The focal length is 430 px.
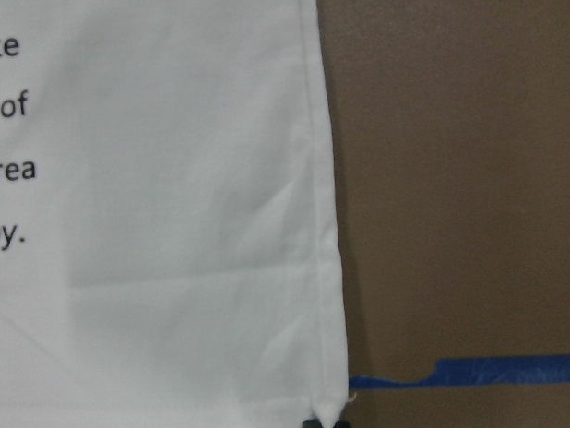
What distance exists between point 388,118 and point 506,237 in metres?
0.059

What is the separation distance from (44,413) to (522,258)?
181mm

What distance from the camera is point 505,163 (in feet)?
0.488

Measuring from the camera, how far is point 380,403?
0.153 meters

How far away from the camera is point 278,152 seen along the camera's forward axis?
0.150 m

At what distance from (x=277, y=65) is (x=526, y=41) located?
87 mm

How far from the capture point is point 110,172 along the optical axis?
0.503ft

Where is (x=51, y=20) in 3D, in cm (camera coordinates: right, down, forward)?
(-8.4, -6.9, 15.3)

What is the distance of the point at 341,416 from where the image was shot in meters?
0.153

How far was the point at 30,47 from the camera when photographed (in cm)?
15.4

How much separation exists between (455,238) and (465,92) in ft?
0.168

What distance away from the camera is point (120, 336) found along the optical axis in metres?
0.154

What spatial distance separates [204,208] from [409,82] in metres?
0.085

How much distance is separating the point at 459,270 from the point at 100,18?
0.156m

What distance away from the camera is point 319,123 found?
0.491ft

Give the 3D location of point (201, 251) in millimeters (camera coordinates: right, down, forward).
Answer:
(-30, 13, 152)

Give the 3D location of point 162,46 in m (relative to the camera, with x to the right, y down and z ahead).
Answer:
(-0.043, -0.059, 0.151)

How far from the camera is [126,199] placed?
0.153 metres
